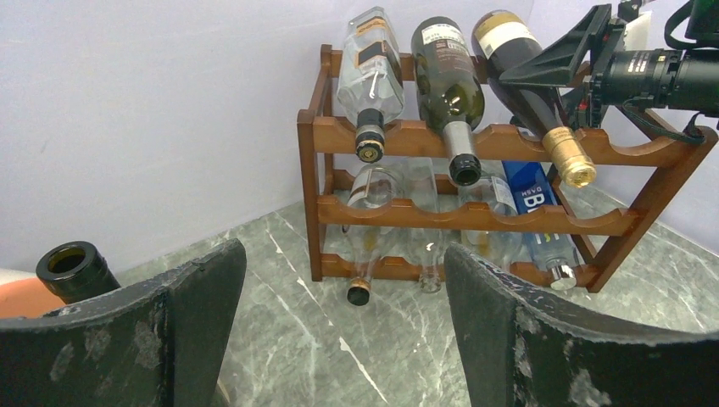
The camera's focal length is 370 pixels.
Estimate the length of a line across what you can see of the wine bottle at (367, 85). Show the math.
Real size ≈ 7.6 cm
Endpoints: (337, 89), (401, 81)
Size in the image = √((401 - 337)² + (89 - 81)²) = 64 px
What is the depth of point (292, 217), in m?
0.651
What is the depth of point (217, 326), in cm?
12.1
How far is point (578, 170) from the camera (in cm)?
33.2
